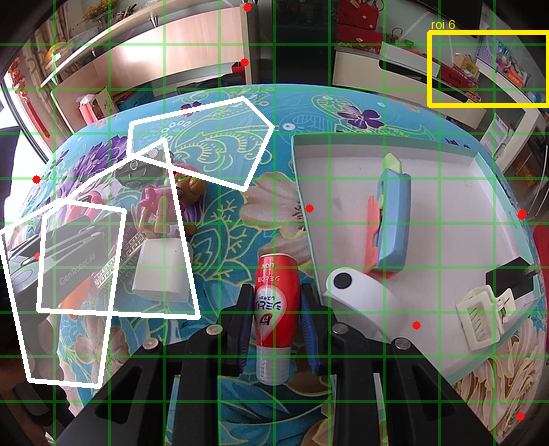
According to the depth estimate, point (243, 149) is 0.215 m from the camera.
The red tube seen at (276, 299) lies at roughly 0.107 m from the camera.
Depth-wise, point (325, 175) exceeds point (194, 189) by 0.030 m.
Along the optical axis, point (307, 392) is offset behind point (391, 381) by 0.057 m.
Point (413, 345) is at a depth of 0.060 m.
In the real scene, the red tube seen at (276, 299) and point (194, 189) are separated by 0.111 m, point to point.
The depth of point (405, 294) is 0.135 m.
